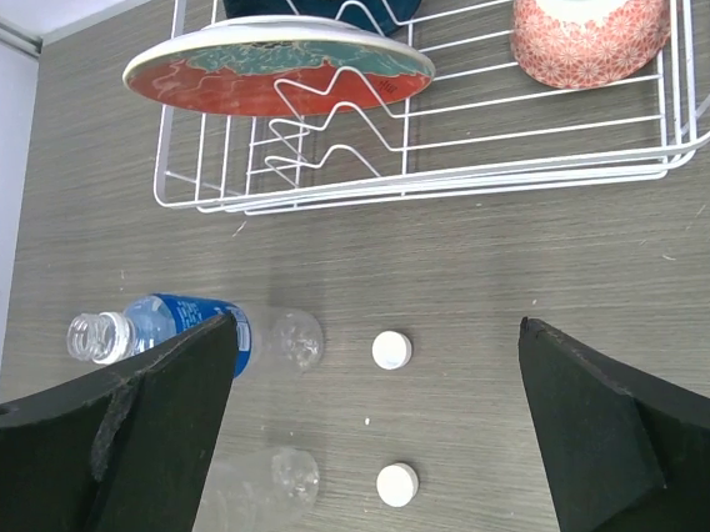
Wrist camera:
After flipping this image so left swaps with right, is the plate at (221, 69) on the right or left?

right

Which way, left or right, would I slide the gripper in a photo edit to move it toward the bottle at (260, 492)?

left

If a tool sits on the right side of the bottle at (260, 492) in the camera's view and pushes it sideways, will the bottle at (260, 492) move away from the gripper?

yes

